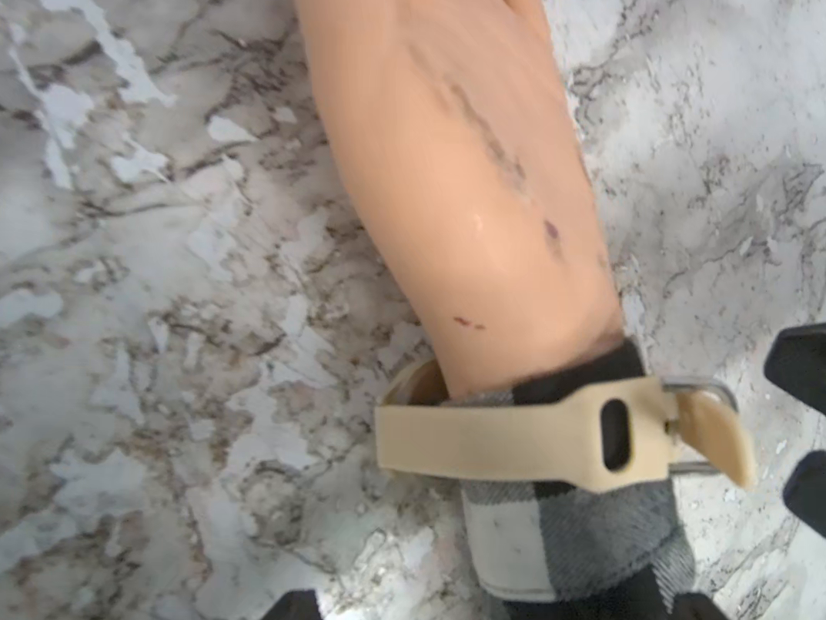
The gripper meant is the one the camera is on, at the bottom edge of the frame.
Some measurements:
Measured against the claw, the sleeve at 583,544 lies right.
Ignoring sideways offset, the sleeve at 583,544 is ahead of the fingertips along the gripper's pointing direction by 1.4 centimeters.
